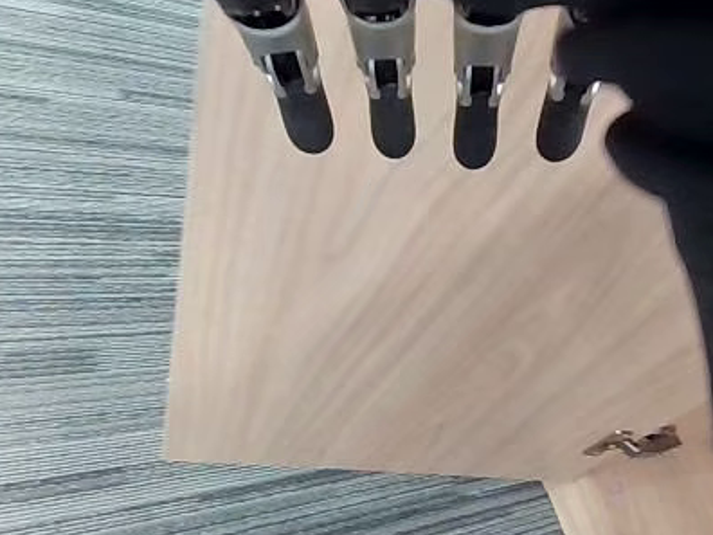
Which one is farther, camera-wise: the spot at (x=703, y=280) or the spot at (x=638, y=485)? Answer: the spot at (x=638, y=485)
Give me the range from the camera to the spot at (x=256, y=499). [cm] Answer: approximately 48.8 cm
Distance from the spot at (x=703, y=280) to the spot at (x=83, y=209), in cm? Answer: approximately 57.2 cm
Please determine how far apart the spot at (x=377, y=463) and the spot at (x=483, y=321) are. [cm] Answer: approximately 24.9 cm
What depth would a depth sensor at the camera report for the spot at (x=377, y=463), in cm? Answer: approximately 51.7 cm
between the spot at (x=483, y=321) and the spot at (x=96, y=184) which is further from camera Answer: the spot at (x=96, y=184)
